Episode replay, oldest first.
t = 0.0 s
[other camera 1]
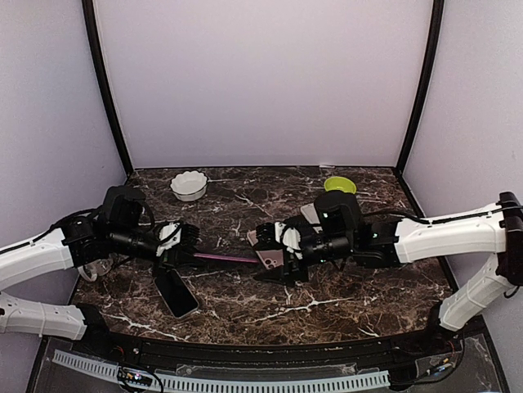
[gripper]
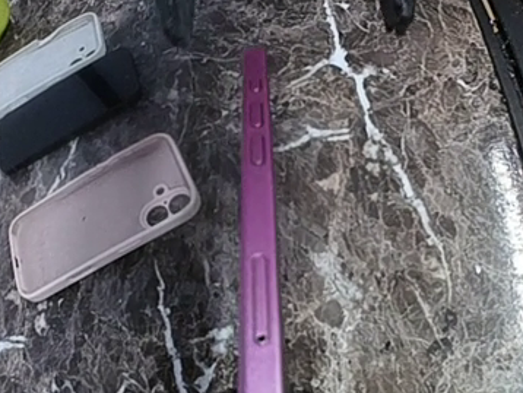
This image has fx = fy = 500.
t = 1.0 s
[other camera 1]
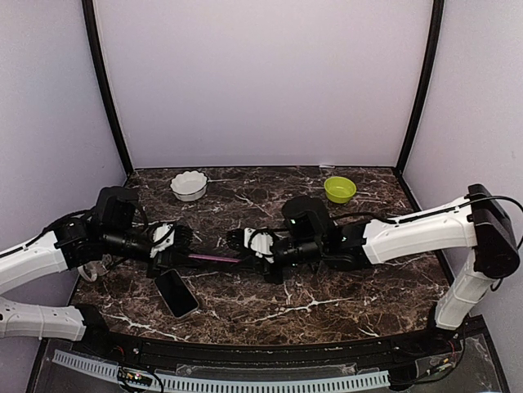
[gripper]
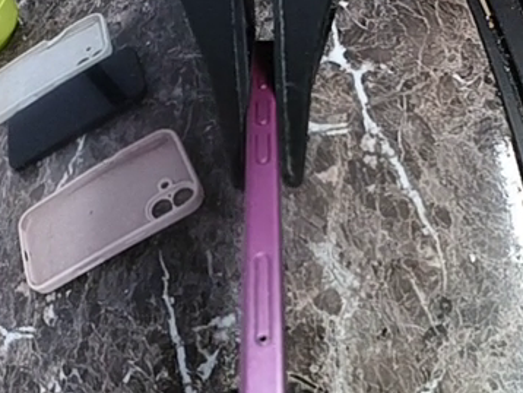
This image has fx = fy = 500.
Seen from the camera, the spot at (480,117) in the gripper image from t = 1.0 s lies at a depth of 12 inches.
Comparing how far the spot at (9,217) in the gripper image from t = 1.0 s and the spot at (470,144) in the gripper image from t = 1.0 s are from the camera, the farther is the spot at (9,217) in the gripper image from t = 1.0 s.
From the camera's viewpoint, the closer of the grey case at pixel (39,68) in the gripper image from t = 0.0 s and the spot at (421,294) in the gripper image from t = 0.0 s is the spot at (421,294) in the gripper image from t = 0.0 s.
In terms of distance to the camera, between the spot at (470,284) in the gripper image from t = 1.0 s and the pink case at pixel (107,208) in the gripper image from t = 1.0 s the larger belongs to the pink case at pixel (107,208) in the gripper image from t = 1.0 s.
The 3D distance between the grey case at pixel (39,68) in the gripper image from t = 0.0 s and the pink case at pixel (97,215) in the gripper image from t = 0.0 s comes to 8 inches.
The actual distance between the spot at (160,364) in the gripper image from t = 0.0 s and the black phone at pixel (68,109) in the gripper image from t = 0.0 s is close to 9 inches.
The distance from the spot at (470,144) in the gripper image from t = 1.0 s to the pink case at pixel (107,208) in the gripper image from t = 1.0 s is 10 inches.
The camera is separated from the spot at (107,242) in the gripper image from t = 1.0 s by 14 inches.
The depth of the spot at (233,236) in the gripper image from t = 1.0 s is 13 inches.
